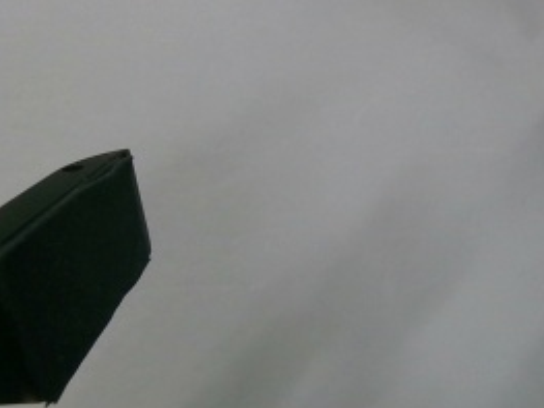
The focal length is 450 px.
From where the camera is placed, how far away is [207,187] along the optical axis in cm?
18.7

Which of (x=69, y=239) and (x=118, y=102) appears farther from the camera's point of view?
(x=118, y=102)

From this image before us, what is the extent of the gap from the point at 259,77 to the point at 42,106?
9.5 cm

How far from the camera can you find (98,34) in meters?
0.231

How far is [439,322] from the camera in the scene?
15.4cm

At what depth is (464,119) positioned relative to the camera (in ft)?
0.640

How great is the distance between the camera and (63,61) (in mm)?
224

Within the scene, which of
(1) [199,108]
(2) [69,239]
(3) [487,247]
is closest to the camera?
(2) [69,239]

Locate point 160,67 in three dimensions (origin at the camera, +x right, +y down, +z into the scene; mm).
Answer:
(-51, -64, 219)

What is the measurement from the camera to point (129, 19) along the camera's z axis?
0.771ft

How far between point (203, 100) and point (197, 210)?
0.055 metres

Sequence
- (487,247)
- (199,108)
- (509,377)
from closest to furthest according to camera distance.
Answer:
1. (509,377)
2. (487,247)
3. (199,108)

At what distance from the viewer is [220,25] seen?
23.0 centimetres

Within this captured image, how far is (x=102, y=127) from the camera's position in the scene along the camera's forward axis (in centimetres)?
20.5

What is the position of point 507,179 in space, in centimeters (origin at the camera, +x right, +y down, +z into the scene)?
(10.1, -1.1, 17.9)

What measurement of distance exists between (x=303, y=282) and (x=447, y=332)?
5.5 cm

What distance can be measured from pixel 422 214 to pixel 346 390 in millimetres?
74

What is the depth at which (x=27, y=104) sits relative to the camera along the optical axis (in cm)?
21.3

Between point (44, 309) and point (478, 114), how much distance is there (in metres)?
0.189

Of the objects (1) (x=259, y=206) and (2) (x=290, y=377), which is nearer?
(2) (x=290, y=377)

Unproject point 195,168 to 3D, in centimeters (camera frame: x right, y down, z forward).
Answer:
(-3.1, -1.4, 19.2)

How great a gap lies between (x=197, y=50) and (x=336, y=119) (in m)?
0.076

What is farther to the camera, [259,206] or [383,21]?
[383,21]
